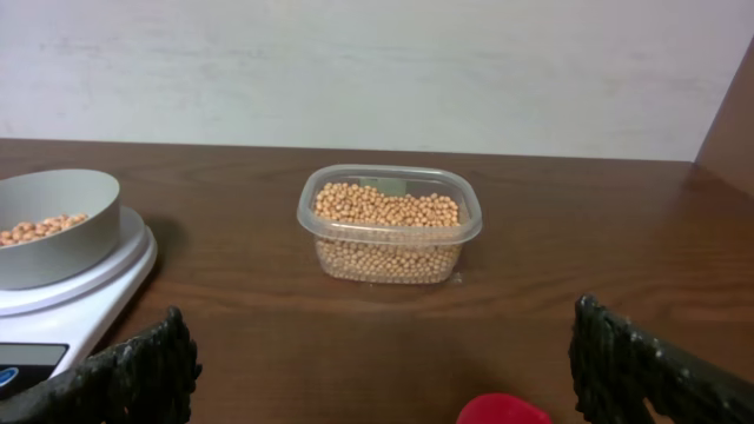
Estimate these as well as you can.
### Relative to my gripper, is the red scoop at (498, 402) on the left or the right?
right

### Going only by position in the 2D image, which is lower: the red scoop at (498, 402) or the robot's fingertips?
the red scoop at (498, 402)

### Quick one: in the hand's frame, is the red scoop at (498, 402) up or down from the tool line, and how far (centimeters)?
down 12.3 cm

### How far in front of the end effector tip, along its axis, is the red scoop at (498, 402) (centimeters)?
8.4 cm

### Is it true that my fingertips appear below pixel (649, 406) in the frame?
no

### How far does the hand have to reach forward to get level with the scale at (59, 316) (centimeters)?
14.5 cm

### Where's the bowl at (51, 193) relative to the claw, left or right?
left

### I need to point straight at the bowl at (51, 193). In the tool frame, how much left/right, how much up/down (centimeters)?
left 28.6 cm, down 5.4 cm

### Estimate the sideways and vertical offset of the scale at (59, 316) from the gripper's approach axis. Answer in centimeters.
left 22.9 cm, down 11.3 cm

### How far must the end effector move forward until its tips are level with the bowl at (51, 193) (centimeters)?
23.6 cm

